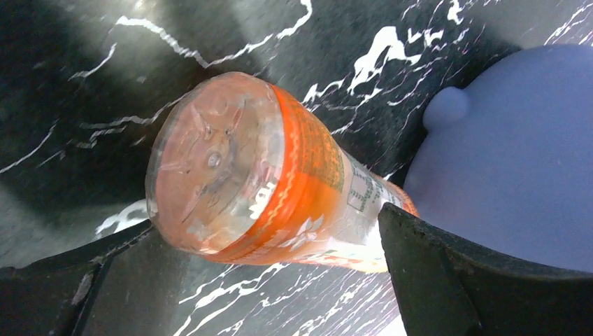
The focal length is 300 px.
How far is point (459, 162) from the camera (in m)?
0.204
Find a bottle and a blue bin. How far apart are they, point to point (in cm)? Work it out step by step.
Bottle: pixel (230, 168), depth ≈ 9.5 cm
Blue bin: pixel (517, 161), depth ≈ 17.8 cm
Offset across the image ≈ 15.4 cm
Depth offset = 17.8 - 9.5 = 8.3 cm
Total distance = sqrt(offset across the image^2 + depth offset^2) = sqrt(15.4^2 + 8.3^2) = 17.5 cm
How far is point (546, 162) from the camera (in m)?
0.168
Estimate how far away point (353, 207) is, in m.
0.133
